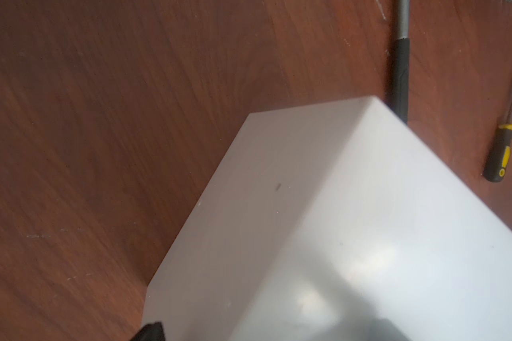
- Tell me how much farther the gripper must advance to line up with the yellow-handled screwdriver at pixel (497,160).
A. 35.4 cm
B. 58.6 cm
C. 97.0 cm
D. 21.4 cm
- D.
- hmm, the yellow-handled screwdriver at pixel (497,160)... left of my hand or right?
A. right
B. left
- A.
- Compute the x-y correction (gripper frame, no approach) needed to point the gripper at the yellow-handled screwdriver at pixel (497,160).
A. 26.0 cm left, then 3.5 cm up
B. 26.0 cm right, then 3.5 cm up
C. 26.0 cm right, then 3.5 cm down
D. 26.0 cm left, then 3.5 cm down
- C.
